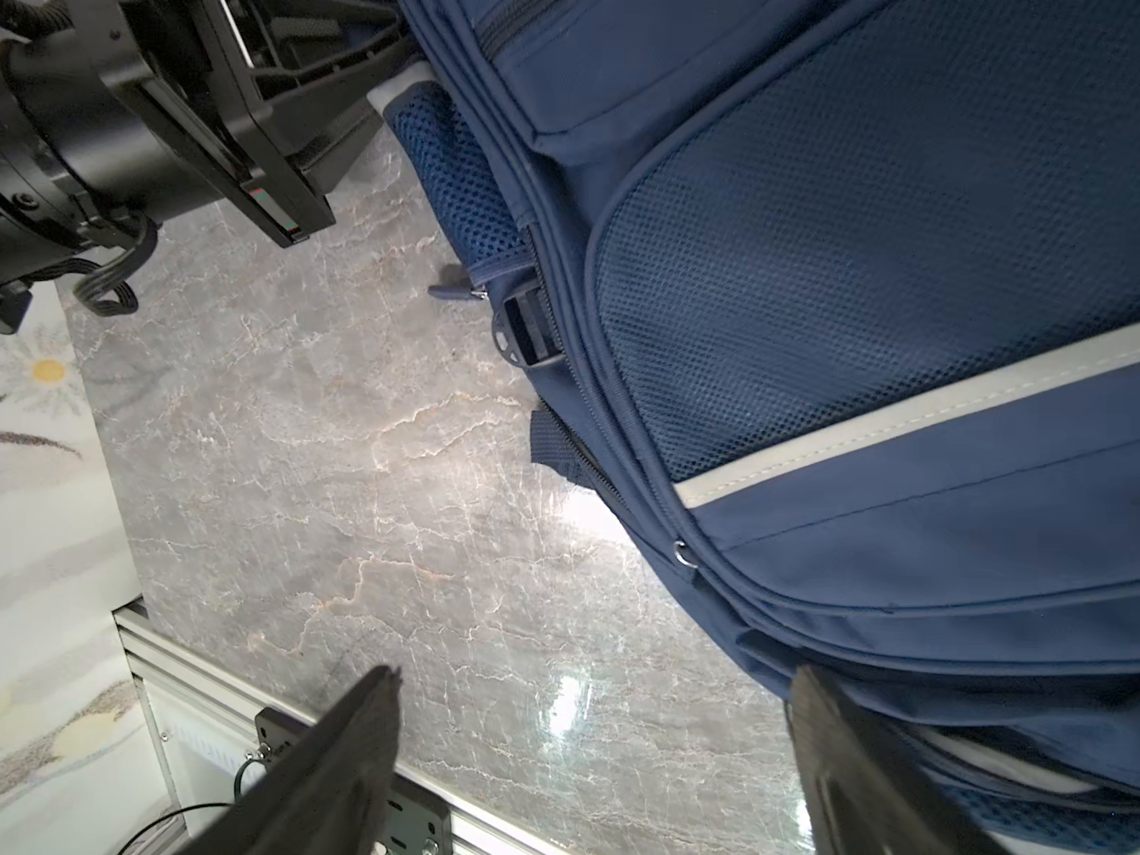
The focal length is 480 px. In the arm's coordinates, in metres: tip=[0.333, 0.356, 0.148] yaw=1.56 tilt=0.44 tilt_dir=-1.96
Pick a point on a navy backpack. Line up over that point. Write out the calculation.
Navy backpack: pixel (868, 271)
Spot straight below the gripper: (678, 515)
Gap right in the picture: about 0.044 m
Gap up in the picture: about 0.074 m
Picture right, in the arm's axes = (cos(yaw), sin(yaw)) = (cos(1.56), sin(1.56)) = (0.011, 1.000)
Picture up, in the arm's axes = (-sin(yaw), cos(yaw)) = (-1.000, 0.011)
Move = gap right * picture right + gap up * picture up = 0.044 * (0.011, 1.000) + 0.074 * (-1.000, 0.011) = (-0.074, 0.045) m
Goal = tip + move = (0.333, 0.356) + (-0.074, 0.045) = (0.259, 0.401) m
Distance to move = sqrt((-0.074)^2 + 0.045^2) = 0.087 m
Lined up before moving (within 0.02 m)? 0.087 >= 0.02, so no
